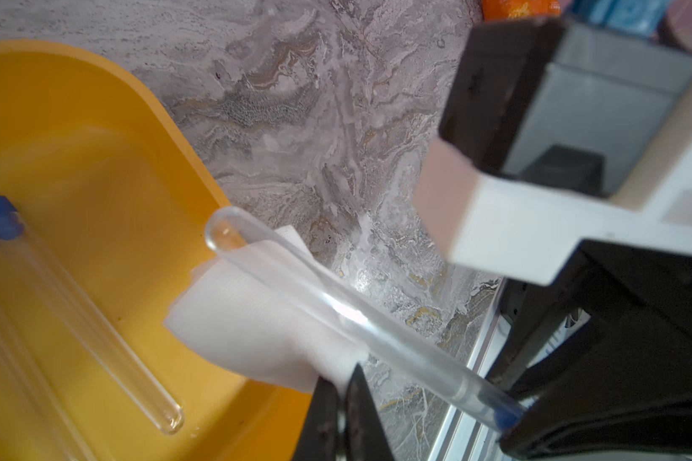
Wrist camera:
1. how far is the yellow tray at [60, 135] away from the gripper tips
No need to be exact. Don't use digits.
twenty-one centimetres
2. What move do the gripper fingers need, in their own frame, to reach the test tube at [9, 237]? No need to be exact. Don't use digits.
left eighteen centimetres, up one centimetre, forward seven centimetres
